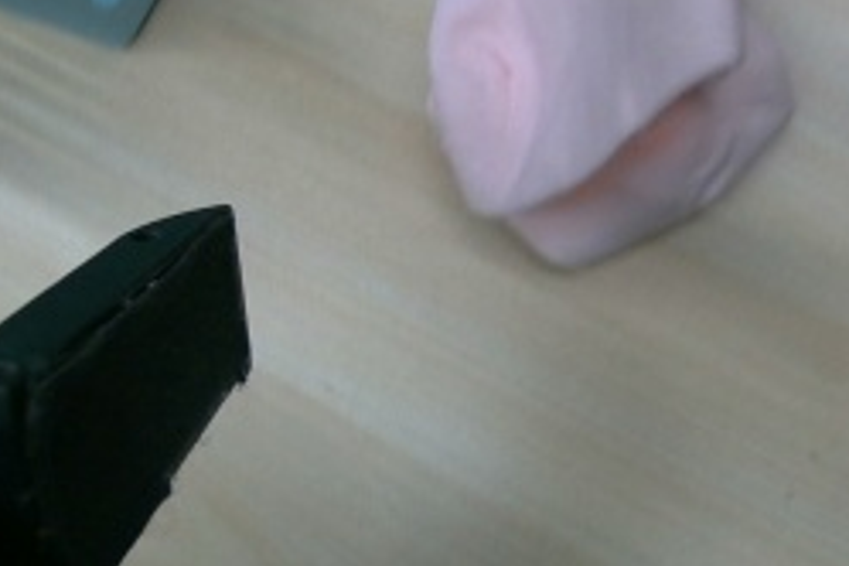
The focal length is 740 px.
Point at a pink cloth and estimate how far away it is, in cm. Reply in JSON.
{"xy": [612, 100], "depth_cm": 18.0}
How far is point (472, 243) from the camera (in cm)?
19.9
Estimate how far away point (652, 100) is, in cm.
17.9
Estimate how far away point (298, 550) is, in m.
0.195
